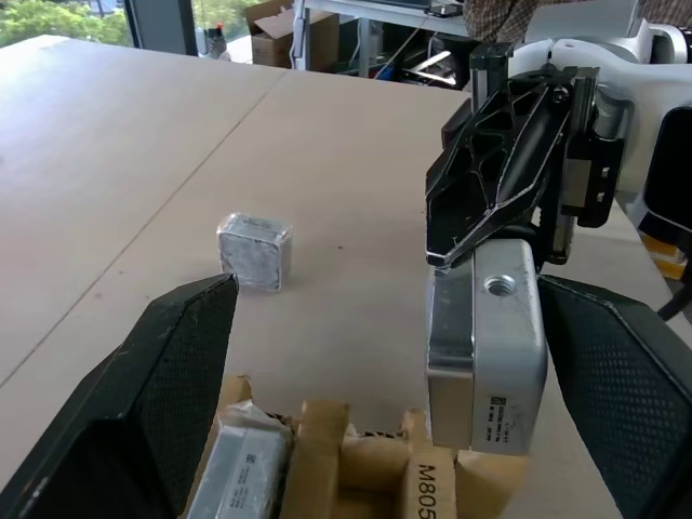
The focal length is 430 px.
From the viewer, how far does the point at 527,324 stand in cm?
8.3

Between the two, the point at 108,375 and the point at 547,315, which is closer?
the point at 108,375

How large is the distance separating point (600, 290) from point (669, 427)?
30 mm

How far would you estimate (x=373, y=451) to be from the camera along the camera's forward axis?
16.1cm

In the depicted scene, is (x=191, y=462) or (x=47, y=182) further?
(x=47, y=182)

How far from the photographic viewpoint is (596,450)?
0.256 feet

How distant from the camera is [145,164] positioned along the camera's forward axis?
36.9cm

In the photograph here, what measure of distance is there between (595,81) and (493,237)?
0.061 metres

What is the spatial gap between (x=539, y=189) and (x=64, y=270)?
28.2 centimetres

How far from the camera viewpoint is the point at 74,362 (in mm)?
221

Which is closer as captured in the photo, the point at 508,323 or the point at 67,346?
the point at 508,323

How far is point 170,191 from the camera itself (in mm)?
342

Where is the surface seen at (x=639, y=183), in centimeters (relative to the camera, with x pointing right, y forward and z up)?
(10.0, 14.3, 2.7)

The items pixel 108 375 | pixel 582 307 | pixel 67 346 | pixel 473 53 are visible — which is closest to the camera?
pixel 108 375

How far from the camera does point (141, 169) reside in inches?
14.31

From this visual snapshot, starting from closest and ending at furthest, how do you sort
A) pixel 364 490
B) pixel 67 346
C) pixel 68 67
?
1. pixel 364 490
2. pixel 67 346
3. pixel 68 67

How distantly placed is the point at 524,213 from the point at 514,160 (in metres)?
0.013

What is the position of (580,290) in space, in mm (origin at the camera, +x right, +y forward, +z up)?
(47, 85, -6)

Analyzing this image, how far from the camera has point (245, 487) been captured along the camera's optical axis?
13.7 centimetres

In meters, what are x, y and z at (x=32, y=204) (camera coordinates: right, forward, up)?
(-0.235, 0.315, 0.042)

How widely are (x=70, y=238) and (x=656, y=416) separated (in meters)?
0.332

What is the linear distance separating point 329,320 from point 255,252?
6.0 centimetres

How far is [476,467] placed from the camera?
158 millimetres
